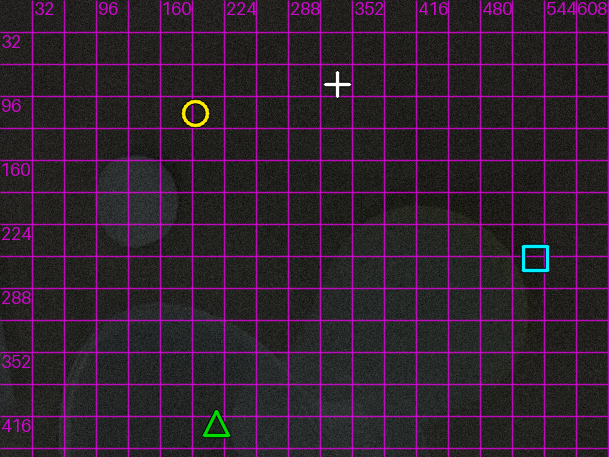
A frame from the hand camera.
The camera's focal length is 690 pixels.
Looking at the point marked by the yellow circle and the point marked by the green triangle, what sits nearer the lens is the point marked by the green triangle.
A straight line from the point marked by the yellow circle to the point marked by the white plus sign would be 8.7 cm long.
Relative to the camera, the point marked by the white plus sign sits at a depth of 35.4 cm.
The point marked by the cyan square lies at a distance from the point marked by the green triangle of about 19.6 cm.
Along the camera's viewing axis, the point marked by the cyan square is 32.6 cm out.
